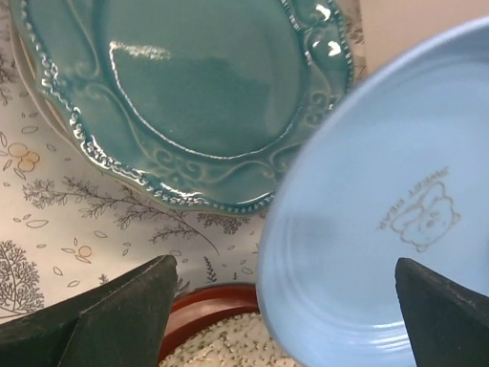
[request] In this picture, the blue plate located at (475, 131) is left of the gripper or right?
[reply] Right.
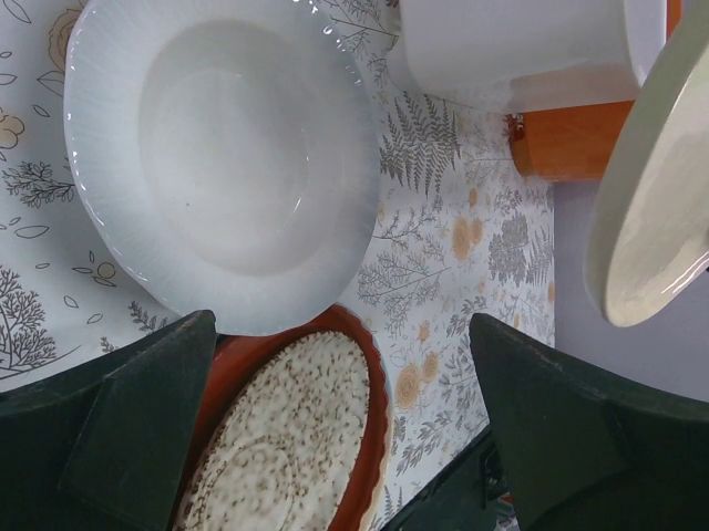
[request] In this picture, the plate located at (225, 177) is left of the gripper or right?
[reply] Left.
